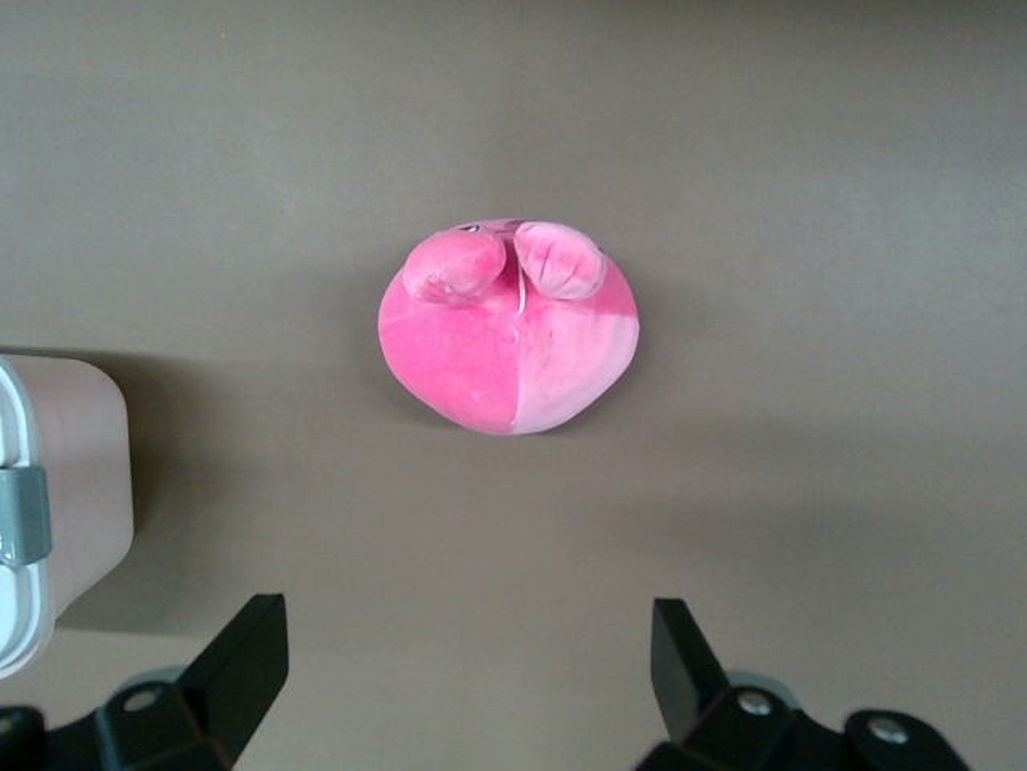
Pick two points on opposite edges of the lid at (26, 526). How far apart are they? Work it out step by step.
Physical size ≈ 19.0 cm
Endpoints: (26, 391), (26, 664)
Apparent size = 664 - 391 = 273 px
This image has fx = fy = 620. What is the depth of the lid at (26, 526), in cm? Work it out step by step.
Distance = focal length · physical size / apparent size = 620 · 19.0 / 273 = 43.2 cm
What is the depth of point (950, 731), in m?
0.569
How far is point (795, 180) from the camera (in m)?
0.492
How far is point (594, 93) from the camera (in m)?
0.486
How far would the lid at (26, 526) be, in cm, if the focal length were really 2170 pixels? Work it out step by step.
Distance = focal length · physical size / apparent size = 2170 · 19.0 / 273 = 151.0 cm
